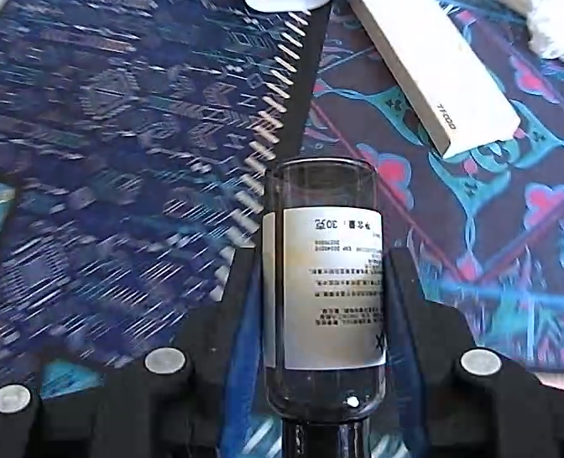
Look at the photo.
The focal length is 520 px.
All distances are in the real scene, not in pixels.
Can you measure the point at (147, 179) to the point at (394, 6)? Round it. About 7 in.
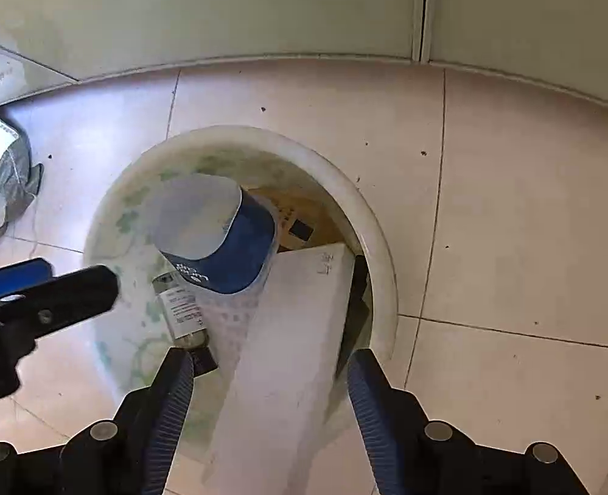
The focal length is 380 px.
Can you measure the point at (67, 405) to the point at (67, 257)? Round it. About 6 in.
